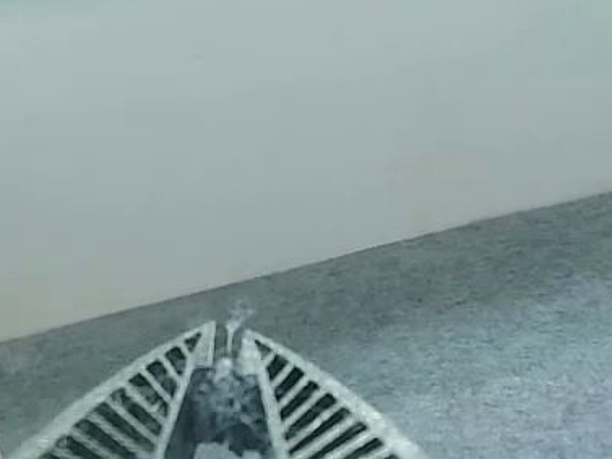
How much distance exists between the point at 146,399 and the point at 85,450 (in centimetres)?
1.6

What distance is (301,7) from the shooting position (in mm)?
441

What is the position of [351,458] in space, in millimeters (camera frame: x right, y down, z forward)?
(6, 30, 99)

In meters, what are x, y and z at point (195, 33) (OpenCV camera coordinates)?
(-0.066, -0.117, 0.430)

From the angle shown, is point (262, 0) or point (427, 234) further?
point (427, 234)

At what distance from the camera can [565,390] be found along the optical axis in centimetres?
35.6

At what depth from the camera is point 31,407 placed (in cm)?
40.1

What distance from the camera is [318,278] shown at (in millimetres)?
491

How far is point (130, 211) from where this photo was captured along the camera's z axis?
46.5 cm

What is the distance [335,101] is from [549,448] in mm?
246

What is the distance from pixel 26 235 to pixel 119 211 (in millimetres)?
59

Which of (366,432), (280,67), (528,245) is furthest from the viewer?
(528,245)

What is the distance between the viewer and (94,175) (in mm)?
449

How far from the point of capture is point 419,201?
518 mm

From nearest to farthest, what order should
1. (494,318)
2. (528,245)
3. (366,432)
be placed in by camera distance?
(366,432)
(494,318)
(528,245)

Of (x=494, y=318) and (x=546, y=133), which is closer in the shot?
(x=494, y=318)

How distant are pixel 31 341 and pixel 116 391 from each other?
385 millimetres

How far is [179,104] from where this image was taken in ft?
1.46

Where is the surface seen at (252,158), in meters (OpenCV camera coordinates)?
(-0.035, -0.047, 0.472)

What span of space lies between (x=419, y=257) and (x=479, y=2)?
170 mm

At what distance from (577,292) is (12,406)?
12.88 inches

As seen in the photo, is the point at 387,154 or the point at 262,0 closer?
the point at 262,0

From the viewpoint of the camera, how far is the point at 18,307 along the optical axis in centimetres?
46.8
